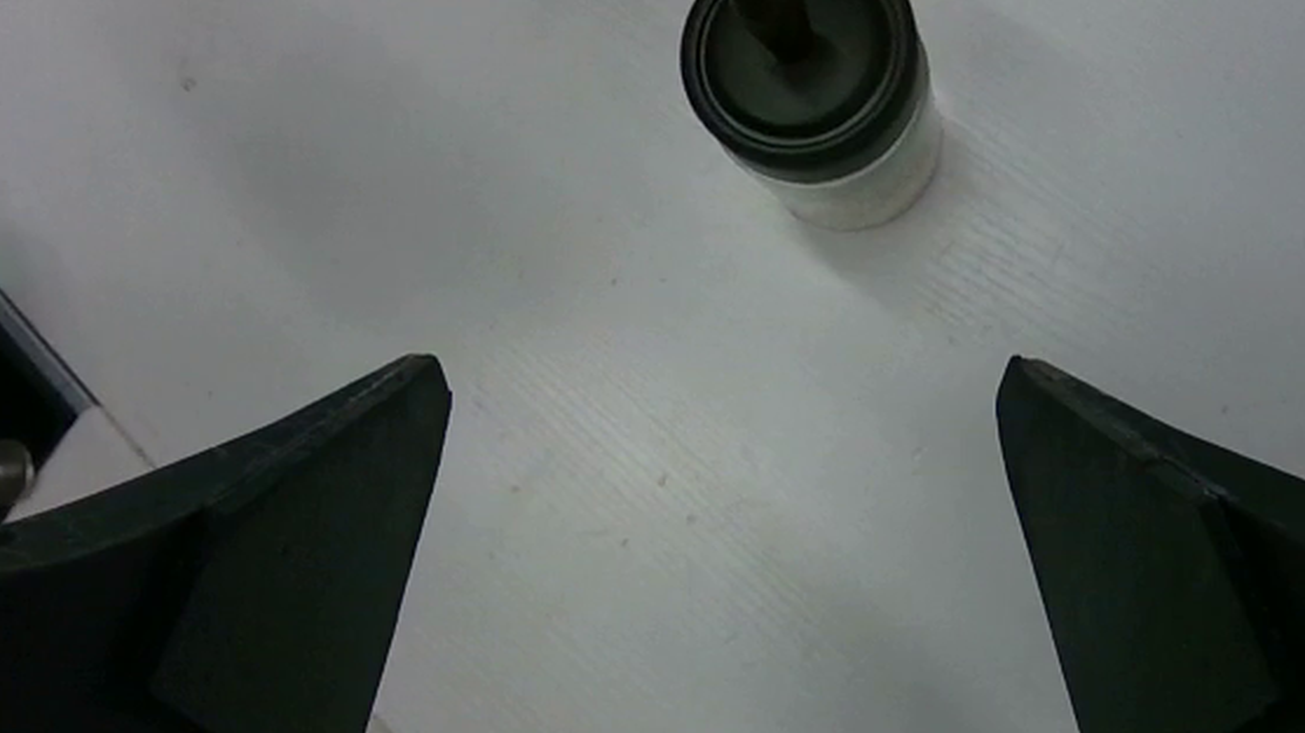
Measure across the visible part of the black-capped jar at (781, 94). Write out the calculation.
Real span ~ 5.9 cm
Endpoints: (699, 119), (924, 53)
Apparent span = sqrt((924 - 699)**2 + (119 - 53)**2) = 234 px
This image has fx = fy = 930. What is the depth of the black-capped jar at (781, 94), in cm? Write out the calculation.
Distance = focal length * real span / apparent span = 930 * 5.9 / 234 = 23.4 cm
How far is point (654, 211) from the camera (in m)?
0.35
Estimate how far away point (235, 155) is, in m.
0.41
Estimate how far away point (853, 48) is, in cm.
22.5
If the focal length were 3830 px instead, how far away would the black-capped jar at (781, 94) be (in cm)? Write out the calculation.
Distance = focal length * real span / apparent span = 3830 * 5.9 / 234 = 96.6 cm
